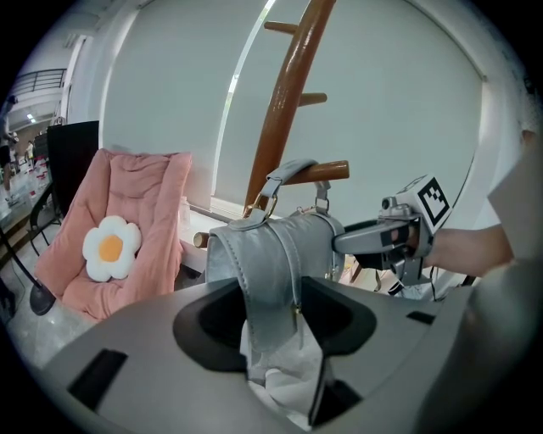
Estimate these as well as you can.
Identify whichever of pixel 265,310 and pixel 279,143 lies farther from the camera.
Pixel 279,143.
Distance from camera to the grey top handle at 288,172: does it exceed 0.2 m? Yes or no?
No.
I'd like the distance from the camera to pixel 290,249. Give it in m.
Roughly 0.093 m.
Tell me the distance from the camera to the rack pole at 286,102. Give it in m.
Roughly 0.114 m.
